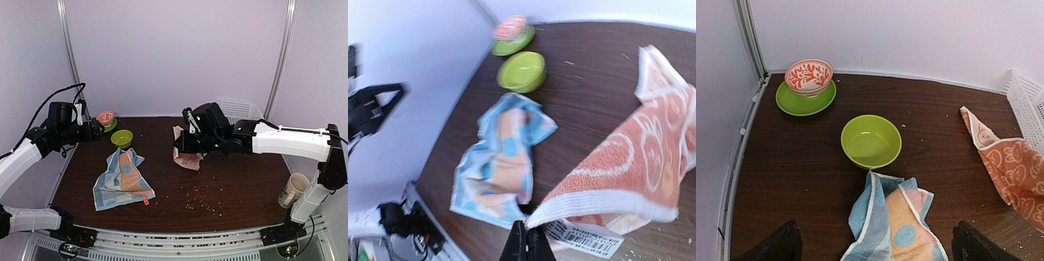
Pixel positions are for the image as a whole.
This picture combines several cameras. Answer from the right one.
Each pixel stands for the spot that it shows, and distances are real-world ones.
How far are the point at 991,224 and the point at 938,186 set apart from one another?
0.164 m

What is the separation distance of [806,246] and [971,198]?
350 mm

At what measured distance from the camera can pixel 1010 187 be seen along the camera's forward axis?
341 mm

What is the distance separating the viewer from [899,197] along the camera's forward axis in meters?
0.297

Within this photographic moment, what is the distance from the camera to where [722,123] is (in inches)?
12.75

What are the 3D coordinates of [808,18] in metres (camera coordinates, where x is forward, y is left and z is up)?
(0.397, 0.154, 0.281)

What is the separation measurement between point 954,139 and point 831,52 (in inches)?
15.88

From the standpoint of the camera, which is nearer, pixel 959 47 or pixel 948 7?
pixel 948 7

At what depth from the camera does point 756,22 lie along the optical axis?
1.246 ft

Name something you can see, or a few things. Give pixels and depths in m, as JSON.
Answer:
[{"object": "green plate", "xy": [789, 100], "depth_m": 0.430}]

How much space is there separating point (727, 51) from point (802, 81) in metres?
0.209

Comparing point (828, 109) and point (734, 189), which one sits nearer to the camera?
point (734, 189)

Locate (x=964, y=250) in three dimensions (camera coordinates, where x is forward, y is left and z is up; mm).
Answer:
(74, -48, -61)

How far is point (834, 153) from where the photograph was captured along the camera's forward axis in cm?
37.8

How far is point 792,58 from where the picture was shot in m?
0.491

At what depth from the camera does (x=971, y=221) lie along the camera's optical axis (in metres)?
0.327

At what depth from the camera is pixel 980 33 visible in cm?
43.1

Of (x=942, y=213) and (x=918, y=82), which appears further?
(x=918, y=82)
